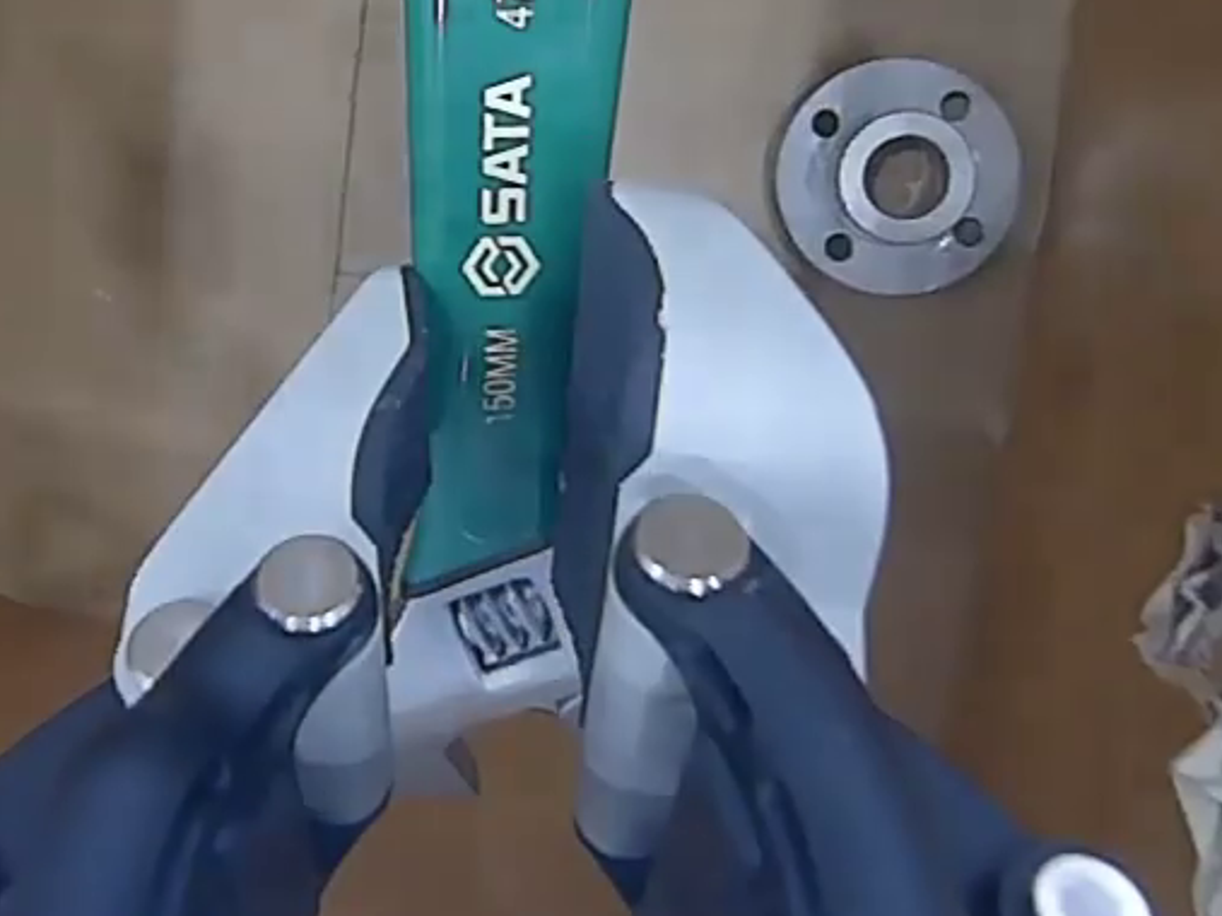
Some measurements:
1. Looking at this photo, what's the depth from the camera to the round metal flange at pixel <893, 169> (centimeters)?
26.8 cm
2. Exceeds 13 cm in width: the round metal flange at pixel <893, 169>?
no
